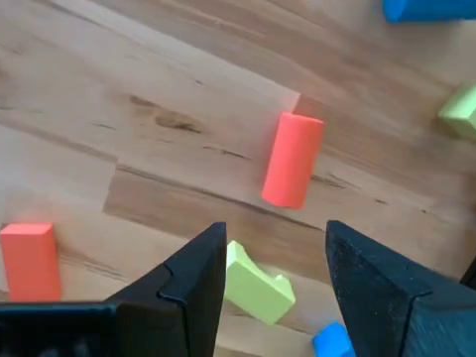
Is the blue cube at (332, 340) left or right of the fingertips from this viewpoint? Right
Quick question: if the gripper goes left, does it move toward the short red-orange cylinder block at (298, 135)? No
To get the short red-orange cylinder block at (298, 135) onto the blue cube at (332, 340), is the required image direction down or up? Down
